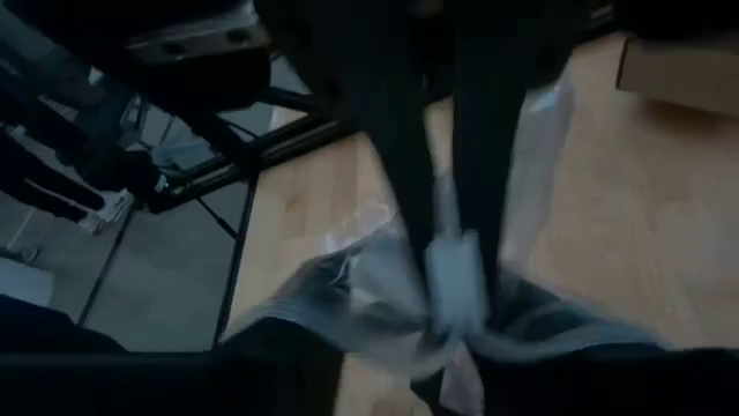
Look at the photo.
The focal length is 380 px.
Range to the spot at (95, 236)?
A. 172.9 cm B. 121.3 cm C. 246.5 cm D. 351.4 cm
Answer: C.
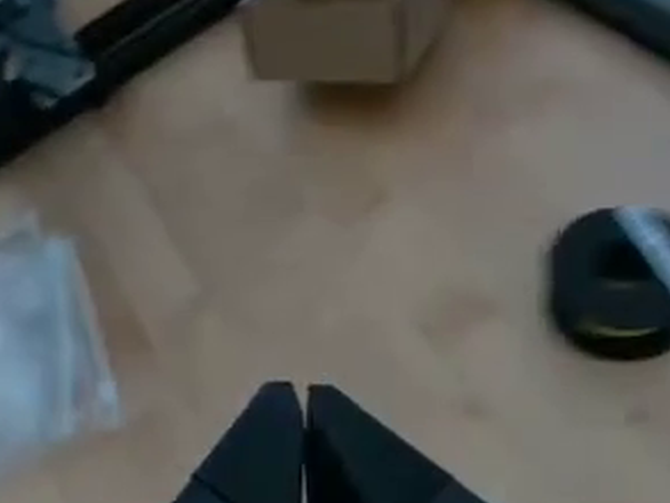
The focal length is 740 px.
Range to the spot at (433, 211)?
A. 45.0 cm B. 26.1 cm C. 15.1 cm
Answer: A.
